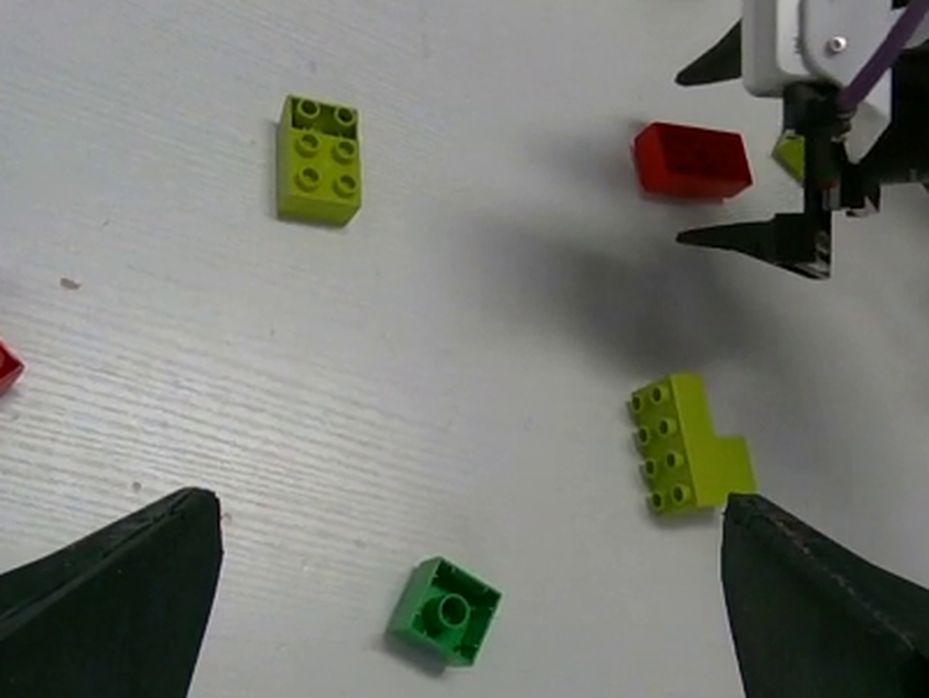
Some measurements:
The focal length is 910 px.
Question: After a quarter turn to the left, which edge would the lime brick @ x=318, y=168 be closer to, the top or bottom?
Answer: Bottom

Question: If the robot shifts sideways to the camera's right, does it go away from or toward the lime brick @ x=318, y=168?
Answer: Away from

